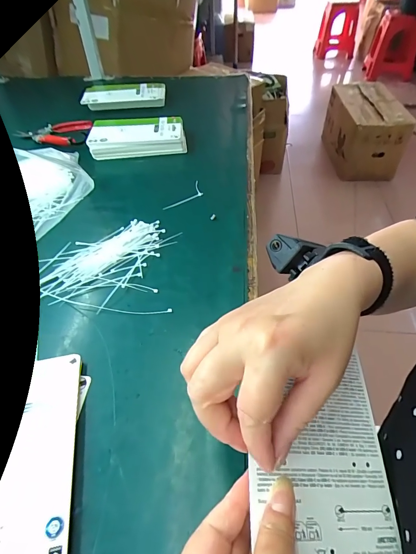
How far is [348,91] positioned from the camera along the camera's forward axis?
6.253 feet

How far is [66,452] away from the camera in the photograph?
28.4cm

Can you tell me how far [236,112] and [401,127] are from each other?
1.335m

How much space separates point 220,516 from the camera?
7.16 inches

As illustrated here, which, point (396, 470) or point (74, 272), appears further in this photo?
point (74, 272)

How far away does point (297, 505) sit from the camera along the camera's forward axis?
195 millimetres

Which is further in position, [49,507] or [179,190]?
[179,190]

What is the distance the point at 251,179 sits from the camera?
1.839ft

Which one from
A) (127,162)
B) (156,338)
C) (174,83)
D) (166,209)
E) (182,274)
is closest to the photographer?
(156,338)

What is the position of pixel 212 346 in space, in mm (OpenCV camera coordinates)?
(3, 44, 203)

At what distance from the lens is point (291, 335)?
17.6 centimetres

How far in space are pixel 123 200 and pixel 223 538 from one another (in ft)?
1.566

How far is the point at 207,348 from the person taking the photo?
20.4cm

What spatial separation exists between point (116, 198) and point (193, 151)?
209 millimetres

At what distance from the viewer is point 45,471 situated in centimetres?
27.3

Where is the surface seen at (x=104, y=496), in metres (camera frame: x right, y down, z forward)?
(-0.086, 0.182, 0.267)

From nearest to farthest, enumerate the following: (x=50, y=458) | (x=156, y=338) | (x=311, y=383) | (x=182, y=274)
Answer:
(x=311, y=383) < (x=50, y=458) < (x=156, y=338) < (x=182, y=274)

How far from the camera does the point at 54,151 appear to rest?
1.813 feet

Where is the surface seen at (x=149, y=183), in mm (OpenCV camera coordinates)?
(-105, -167, 572)

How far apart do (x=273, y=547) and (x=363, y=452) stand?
0.099m

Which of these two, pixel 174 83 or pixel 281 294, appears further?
pixel 174 83

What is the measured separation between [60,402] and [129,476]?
9.8 centimetres

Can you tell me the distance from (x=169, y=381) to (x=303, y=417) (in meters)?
0.173
